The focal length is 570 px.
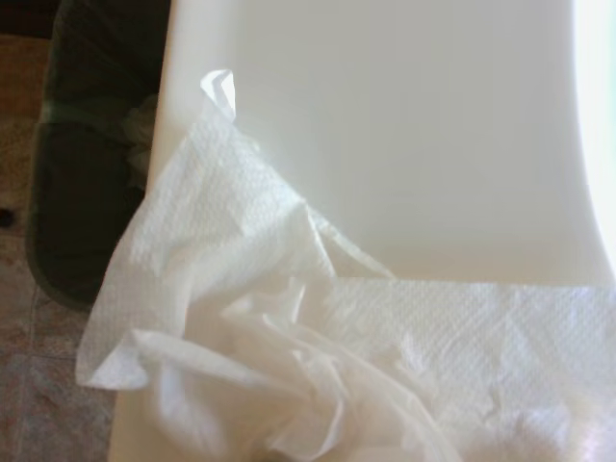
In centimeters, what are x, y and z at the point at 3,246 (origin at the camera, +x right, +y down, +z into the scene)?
(-52.9, 2.1, 98.5)

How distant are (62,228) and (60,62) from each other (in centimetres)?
17.8

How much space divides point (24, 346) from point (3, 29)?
541 mm

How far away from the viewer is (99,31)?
65.2 cm

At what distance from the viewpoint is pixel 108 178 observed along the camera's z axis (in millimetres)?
731

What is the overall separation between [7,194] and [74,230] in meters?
0.41

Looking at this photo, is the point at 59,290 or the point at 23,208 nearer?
the point at 59,290

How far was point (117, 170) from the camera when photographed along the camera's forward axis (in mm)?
756

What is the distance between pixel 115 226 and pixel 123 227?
2.2 cm

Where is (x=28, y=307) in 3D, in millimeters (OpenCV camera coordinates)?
(-485, 123, 980)

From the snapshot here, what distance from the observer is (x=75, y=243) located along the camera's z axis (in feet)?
2.18

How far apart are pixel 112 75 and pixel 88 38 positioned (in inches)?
2.42

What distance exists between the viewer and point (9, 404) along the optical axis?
97.8 centimetres

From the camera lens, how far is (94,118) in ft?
2.25

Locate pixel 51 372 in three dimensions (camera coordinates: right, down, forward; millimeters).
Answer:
(-445, 231, 978)

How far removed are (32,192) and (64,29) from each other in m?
0.17

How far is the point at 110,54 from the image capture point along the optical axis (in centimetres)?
68.2

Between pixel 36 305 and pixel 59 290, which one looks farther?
pixel 36 305

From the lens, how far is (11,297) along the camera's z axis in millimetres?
981

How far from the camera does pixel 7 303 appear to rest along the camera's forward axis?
38.63 inches

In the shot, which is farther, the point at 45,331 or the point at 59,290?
the point at 45,331
